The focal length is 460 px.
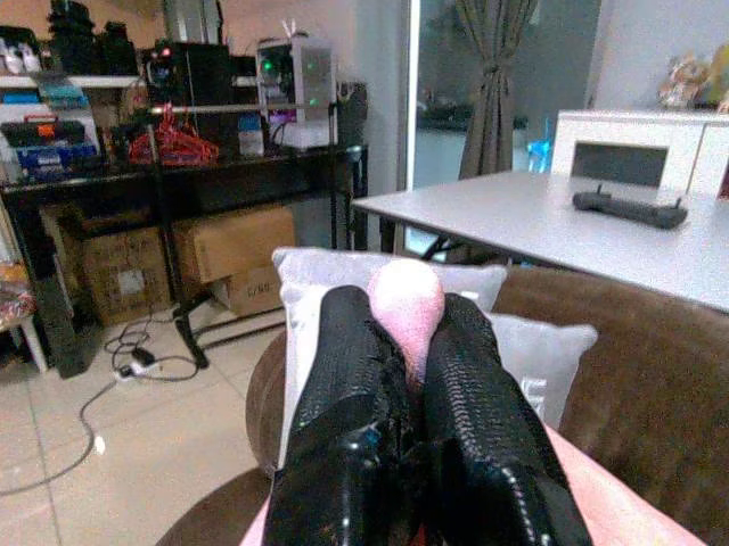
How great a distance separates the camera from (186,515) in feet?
2.327

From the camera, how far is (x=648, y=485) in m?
0.446

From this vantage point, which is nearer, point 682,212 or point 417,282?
point 417,282

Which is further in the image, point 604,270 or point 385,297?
point 604,270

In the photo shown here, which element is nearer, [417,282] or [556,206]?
[417,282]

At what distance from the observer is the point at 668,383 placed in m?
0.470

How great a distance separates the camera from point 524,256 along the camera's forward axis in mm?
736

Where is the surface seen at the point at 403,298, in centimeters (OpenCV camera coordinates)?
(0.7, 0.5, 7.7)

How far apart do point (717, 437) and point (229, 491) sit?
657 millimetres

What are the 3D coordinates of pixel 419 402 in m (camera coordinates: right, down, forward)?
(0.009, 0.021, 0.073)

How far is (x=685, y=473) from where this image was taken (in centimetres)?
42.6

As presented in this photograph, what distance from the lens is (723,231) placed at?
0.830 meters

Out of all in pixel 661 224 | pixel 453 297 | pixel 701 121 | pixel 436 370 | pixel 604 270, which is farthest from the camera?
pixel 701 121

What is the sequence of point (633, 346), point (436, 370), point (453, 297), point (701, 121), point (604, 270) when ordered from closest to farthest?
point (436, 370), point (453, 297), point (633, 346), point (604, 270), point (701, 121)

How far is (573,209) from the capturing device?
0.959 metres

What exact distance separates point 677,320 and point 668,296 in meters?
0.074

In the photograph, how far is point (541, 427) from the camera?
6.2 centimetres

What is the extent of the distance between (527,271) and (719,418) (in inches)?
10.81

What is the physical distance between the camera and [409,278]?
7.9 centimetres

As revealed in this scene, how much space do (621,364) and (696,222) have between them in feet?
1.784

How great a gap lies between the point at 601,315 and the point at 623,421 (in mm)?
125

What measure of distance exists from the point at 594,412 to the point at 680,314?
0.489 ft

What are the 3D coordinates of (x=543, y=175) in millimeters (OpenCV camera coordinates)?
(515, -267, 1309)
